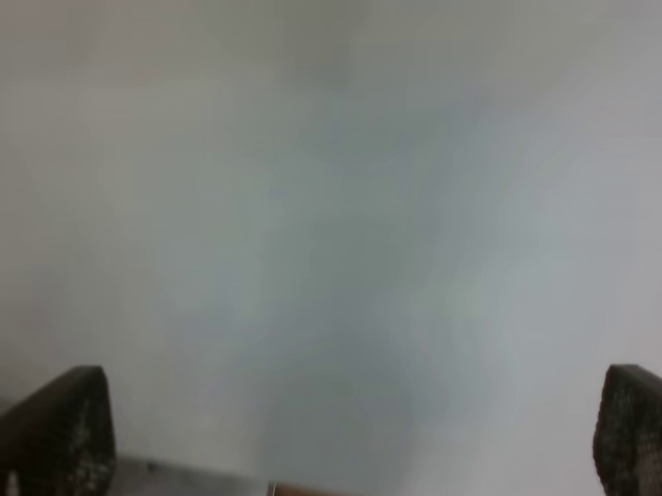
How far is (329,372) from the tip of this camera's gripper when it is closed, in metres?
0.210

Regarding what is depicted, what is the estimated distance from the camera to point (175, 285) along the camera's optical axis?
1.028ft

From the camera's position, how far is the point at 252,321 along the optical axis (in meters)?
0.319

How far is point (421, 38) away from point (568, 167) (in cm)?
8.9

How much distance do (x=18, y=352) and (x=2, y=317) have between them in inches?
0.81

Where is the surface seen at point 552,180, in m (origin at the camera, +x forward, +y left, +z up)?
(0.292, -0.101, 0.032)

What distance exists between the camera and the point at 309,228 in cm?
30.2

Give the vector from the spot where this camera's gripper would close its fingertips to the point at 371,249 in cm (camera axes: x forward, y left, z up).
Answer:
(18.5, -1.6, 2.9)

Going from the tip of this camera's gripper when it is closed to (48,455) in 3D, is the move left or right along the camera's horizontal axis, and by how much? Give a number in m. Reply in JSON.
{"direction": "left", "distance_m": 0.048}

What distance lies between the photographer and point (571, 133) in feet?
0.934

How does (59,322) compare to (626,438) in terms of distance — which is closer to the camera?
(626,438)

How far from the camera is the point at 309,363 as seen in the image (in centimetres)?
32.6

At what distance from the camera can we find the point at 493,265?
12.03 inches

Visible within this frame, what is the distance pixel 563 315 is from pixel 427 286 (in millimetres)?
68

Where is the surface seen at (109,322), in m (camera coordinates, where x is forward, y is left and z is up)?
(0.321, 0.114, -0.038)

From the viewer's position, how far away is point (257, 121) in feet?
0.937

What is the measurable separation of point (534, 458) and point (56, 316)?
0.853ft

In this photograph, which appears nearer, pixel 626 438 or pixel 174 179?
pixel 626 438

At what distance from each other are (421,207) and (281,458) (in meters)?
0.159

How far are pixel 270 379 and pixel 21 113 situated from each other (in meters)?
0.175

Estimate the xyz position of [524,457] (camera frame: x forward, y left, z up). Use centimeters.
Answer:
(34.0, -10.2, -11.2)

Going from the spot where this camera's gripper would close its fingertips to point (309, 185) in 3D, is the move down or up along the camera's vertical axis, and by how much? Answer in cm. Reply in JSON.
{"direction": "up", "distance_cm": 6.0}

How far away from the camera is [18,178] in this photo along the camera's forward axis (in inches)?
11.77

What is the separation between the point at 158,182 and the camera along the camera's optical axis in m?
0.297
